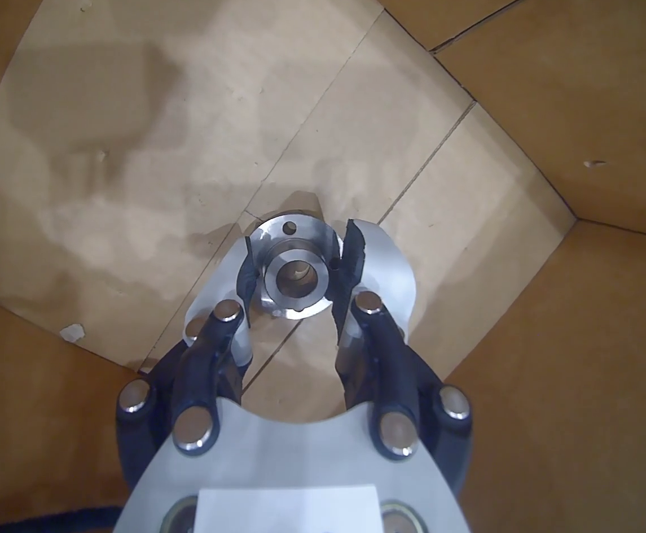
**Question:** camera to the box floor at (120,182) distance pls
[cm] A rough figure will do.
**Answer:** Around 11 centimetres.

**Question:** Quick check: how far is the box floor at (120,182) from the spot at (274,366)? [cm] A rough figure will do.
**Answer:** They're about 12 centimetres apart.

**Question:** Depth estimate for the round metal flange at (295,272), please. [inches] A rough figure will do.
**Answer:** Close to 5 inches.

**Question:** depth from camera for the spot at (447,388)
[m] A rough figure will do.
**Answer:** Somewhere near 0.07 metres.

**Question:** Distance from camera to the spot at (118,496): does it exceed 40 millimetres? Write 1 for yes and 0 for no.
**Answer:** 1

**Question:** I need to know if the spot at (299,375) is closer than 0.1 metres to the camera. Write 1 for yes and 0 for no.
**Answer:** 0

